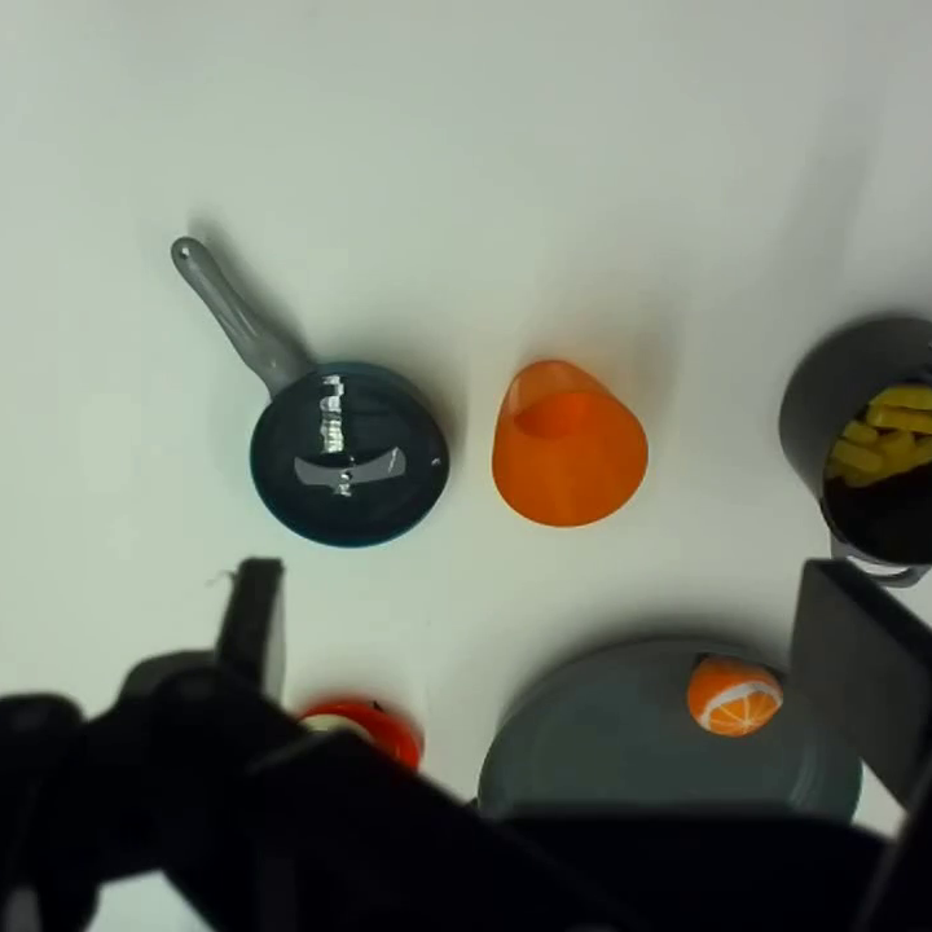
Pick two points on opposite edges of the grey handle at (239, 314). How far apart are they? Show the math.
True size ≈ 9.9 cm
Endpoints: (180, 239), (294, 382)
Apparent size = √((294 − 180)² + (382 − 239)²) = 183 px
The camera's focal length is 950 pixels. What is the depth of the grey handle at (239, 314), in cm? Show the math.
Distance = focal length × true size ÷ apparent size = 950 × 9.9 ÷ 183 = 51.4 cm
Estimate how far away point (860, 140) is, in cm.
48.4
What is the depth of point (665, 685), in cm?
64.5
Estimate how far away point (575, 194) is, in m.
0.50
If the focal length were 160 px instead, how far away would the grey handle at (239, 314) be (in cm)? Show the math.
Distance = focal length × true size ÷ apparent size = 160 × 9.9 ÷ 183 = 8.7 cm
